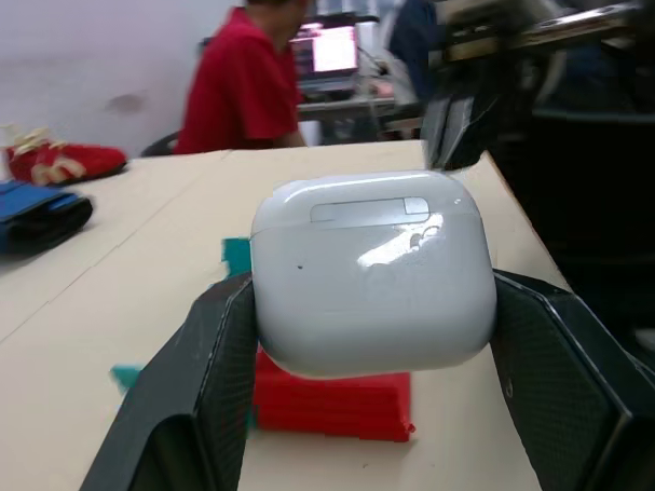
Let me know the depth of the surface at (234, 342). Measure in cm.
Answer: From where the picture was taken, the surface at (234, 342) is about 7.5 cm away.
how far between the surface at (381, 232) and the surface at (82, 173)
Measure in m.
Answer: A straight line from the surface at (381, 232) to the surface at (82, 173) would be 0.841 m long.
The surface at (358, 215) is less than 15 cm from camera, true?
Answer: Yes
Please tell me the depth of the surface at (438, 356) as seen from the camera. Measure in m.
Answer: Seen from the camera, the surface at (438, 356) lies at a depth of 0.088 m.
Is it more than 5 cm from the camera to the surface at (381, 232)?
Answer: Yes
